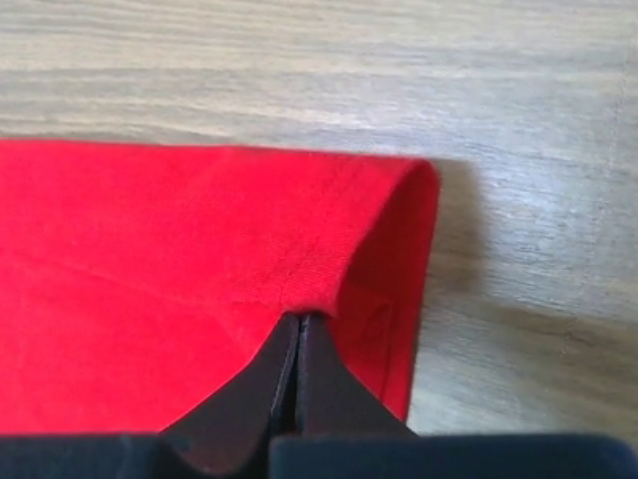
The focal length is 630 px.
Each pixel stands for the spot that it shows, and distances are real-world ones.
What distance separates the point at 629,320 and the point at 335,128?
0.097 m

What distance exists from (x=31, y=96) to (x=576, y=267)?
24.6 cm

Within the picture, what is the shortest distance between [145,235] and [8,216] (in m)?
0.093

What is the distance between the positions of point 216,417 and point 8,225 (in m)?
0.240

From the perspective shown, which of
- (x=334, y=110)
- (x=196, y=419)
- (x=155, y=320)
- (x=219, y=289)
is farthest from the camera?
(x=155, y=320)

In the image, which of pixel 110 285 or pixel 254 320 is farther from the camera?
pixel 110 285

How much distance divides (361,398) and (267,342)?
0.115ft

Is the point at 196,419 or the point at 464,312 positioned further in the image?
the point at 464,312

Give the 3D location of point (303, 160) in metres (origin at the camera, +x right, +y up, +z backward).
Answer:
(-0.005, 0.025, -0.196)

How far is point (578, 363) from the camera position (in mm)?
153

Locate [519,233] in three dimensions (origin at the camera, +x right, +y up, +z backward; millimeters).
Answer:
(51, 1, -160)

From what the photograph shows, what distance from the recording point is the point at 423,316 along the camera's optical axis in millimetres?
176

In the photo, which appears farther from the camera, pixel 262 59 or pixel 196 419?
pixel 262 59

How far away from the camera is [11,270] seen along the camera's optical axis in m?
0.292

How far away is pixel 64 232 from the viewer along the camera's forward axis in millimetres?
263

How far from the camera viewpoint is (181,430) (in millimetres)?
81

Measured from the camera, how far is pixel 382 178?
174 mm

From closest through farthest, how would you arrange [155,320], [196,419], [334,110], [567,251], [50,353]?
1. [196,419]
2. [567,251]
3. [334,110]
4. [155,320]
5. [50,353]

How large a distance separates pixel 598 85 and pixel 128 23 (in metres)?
0.177

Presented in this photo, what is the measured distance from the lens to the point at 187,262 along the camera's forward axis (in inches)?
8.74

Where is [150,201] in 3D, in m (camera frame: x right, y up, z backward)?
(-0.063, 0.014, -0.236)

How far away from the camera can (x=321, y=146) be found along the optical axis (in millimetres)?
193

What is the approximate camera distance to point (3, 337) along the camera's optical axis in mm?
296
